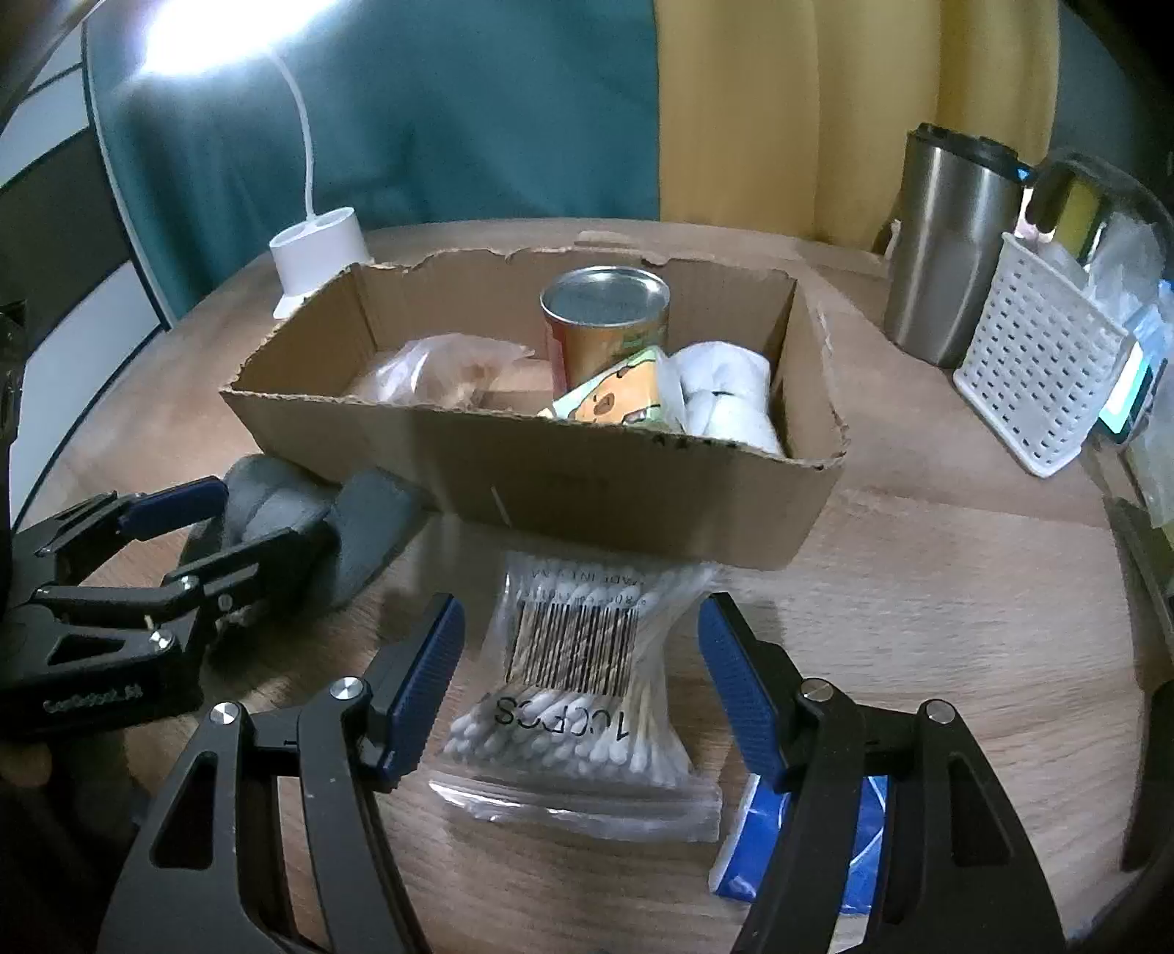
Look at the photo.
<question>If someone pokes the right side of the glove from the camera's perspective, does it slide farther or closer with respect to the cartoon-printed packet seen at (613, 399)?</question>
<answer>Farther</answer>
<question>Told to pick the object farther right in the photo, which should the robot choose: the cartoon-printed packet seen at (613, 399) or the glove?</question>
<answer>The cartoon-printed packet</answer>
